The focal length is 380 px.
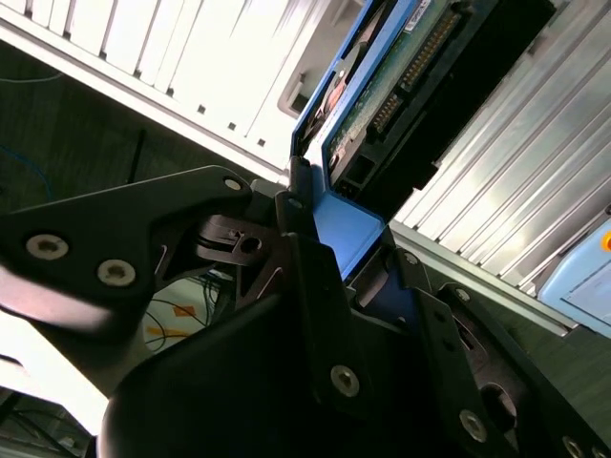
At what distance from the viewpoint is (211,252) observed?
11.2cm

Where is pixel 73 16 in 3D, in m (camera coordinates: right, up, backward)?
(-0.246, 0.225, -0.398)

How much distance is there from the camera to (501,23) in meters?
0.102

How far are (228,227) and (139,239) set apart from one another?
0.033 m

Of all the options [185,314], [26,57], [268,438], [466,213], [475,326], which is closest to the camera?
[268,438]

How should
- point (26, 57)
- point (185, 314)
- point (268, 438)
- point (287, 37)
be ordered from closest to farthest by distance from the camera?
point (268, 438) → point (287, 37) → point (26, 57) → point (185, 314)

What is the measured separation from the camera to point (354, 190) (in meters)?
0.135

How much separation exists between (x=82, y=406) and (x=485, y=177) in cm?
50.0

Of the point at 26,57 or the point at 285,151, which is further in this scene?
the point at 26,57

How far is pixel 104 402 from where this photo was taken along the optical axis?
0.212ft

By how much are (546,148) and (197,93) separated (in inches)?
16.68

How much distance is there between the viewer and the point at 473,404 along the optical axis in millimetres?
77

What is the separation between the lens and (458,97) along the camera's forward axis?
11.3cm

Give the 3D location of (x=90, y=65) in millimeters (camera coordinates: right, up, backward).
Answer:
(-242, 183, -421)

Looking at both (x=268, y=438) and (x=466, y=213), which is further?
(x=466, y=213)

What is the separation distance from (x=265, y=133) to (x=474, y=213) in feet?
0.967

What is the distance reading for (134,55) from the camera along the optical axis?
1.367 ft

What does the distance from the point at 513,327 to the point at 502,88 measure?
1629 mm

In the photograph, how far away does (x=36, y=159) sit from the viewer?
137.2 centimetres

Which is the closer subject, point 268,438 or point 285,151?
point 268,438

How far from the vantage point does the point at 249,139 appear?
463 millimetres

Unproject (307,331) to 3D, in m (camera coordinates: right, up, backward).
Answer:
(0.001, -0.021, -0.074)

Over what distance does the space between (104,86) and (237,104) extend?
0.504 ft
